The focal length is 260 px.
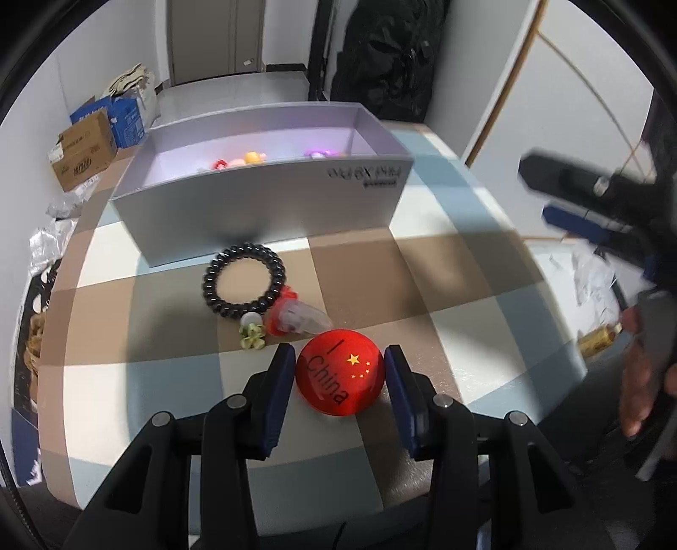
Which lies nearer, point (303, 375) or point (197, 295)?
point (303, 375)

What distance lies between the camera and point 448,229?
0.20 meters

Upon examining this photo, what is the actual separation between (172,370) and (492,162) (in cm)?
57.7

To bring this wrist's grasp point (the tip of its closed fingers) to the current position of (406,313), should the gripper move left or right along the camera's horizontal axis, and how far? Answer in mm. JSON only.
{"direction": "right", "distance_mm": 42}

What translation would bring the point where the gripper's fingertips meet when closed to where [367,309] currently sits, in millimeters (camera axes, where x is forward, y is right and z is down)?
(24, 18, -22)

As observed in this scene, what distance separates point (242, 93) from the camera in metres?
1.31

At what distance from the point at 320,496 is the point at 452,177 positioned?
0.30 m

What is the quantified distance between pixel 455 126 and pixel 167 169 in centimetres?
46.9

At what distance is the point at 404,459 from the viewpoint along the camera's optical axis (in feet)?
0.36

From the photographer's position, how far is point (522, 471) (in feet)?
0.14

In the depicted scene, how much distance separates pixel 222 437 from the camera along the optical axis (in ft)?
0.19

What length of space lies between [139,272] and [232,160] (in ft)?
0.40

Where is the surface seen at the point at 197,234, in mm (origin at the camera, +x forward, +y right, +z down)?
(141, -86, -33)

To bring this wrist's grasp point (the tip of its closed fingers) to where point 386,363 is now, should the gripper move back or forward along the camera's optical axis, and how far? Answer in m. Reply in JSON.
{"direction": "back", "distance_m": 0.024}

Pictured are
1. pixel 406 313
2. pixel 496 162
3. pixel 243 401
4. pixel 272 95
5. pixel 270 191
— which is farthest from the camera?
pixel 272 95

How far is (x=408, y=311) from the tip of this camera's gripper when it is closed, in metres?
0.06

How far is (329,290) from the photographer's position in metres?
0.16

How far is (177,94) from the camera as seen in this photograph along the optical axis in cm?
131.5

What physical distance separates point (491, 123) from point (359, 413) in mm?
479

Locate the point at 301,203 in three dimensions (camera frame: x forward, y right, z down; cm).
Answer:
(14.9, -2.1, -5.1)

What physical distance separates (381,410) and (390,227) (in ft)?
0.43

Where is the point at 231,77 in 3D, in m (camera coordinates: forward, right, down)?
(1.548, -0.914, -1.817)

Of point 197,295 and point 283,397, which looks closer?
point 283,397

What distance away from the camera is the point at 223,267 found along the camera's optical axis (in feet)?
0.51

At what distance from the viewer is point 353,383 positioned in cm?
10.0

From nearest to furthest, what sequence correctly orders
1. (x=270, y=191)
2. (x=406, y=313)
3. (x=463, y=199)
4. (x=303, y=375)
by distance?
(x=303, y=375) → (x=270, y=191) → (x=406, y=313) → (x=463, y=199)

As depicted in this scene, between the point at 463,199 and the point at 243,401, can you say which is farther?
the point at 463,199
